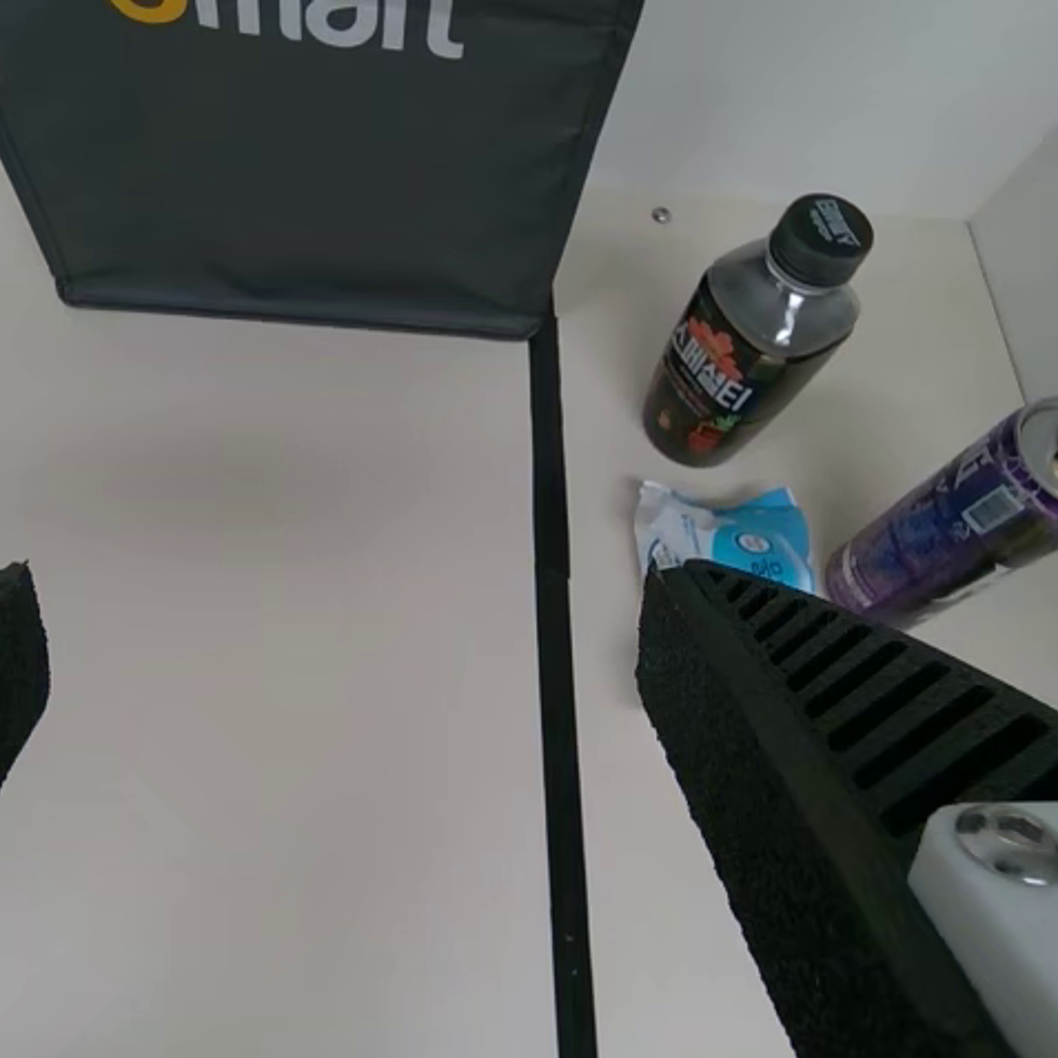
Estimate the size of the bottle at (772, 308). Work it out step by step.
Physical size ≈ 16.3 cm
Endpoints: (652, 442), (860, 212)
Size in pixels = √((860 − 652)² + (442 − 212)²) = 310 px
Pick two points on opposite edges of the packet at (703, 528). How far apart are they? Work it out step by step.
Physical size ≈ 8.8 cm
Endpoints: (634, 519), (808, 542)
Size in pixels = √((808 − 634)² + (542 − 519)²) = 176 px
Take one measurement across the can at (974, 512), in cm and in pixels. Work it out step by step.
Physical size ≈ 5.6 cm
Endpoints: (949, 463), (1006, 574)
Size in pixels = √((1006 − 949)² + (574 − 463)²) = 125 px
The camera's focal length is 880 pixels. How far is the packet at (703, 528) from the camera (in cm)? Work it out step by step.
Depth = focal length × physical size ÷ size in pixels = 880 × 8.8 ÷ 176 = 44.0 cm
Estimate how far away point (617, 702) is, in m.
0.446
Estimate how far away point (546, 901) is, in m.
0.403
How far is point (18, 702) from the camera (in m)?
0.106
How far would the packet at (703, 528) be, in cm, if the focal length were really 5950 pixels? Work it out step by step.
Depth = focal length × physical size ÷ size in pixels = 5950 × 8.8 ÷ 176 = 297.5 cm
